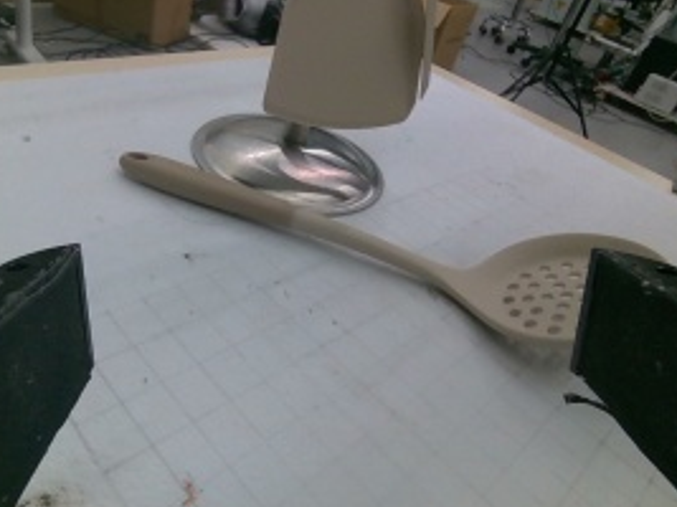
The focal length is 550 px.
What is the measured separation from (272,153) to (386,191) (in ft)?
0.302

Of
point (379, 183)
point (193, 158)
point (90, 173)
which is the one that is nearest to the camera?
point (90, 173)

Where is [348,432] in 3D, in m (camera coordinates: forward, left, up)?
(0.244, -0.004, -0.078)

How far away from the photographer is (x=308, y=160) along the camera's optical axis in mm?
422

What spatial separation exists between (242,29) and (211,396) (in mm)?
2559

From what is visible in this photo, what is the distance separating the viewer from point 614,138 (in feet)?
9.638

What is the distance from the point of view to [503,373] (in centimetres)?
30.2

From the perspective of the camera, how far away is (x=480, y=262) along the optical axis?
1.261 feet

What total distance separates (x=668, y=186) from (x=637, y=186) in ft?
0.355

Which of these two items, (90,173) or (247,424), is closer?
(247,424)

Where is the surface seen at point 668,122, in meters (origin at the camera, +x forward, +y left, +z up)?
(3.294, -1.841, 0.738)

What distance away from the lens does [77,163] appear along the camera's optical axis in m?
0.345

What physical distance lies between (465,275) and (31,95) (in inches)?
13.60

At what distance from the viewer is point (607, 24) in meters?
3.616

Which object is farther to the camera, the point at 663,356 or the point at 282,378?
the point at 282,378

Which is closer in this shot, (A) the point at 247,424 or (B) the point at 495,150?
(A) the point at 247,424

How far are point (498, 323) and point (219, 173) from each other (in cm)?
20.3

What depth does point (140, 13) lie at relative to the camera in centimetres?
213.8

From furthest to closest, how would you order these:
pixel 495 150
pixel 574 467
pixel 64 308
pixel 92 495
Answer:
pixel 495 150, pixel 574 467, pixel 92 495, pixel 64 308

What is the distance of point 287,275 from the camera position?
0.316 m

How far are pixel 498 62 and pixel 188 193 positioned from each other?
346.2 centimetres

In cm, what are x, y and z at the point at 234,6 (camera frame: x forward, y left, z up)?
(248.5, 48.3, 114.6)

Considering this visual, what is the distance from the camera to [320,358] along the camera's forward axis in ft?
0.896
